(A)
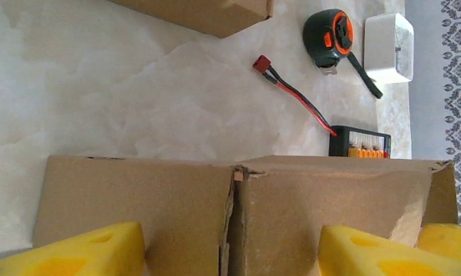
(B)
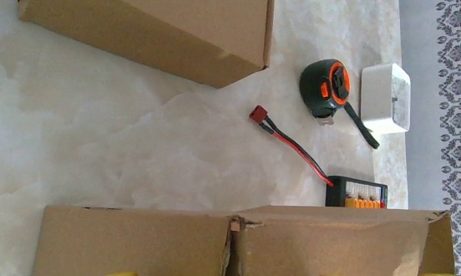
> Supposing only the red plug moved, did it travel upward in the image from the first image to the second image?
No.
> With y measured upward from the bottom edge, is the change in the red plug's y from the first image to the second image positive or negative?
Negative.
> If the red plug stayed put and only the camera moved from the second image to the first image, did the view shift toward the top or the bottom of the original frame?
The bottom.
